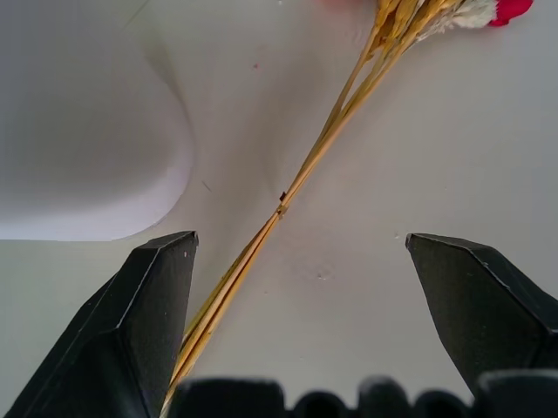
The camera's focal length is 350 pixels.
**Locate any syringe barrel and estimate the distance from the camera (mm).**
I can't see the syringe barrel here.

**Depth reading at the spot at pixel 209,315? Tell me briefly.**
137 millimetres or so.

